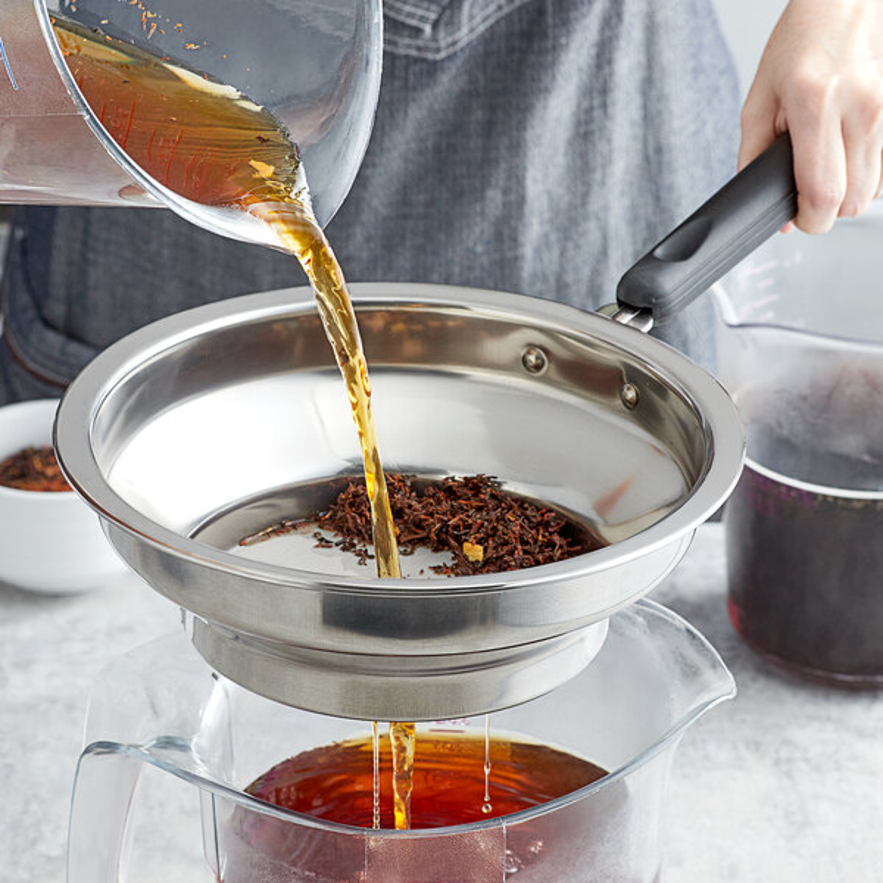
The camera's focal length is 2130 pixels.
**From this vantage point, how far off is the black plastic handle at (715, 236)? Tell me briefly.**
Estimated at 807 mm.

**what is distance of the glass measuring pitcher at (808, 449) to the camera
Tell me briefly.**
About 861 mm.

**How far is the spot at (601, 477) from where the picture was taken? Tell me briefly.**
Looks like 764 mm.

**How far does the camera sit from the spot at (546, 130)? Answer in a sentence.**
The camera is 1094 mm from the spot at (546, 130).

**Order the spot at (473, 704) and the spot at (774, 358) by distance to the camera: which is closest? Answer in a sentence.**
That would be the spot at (473, 704).

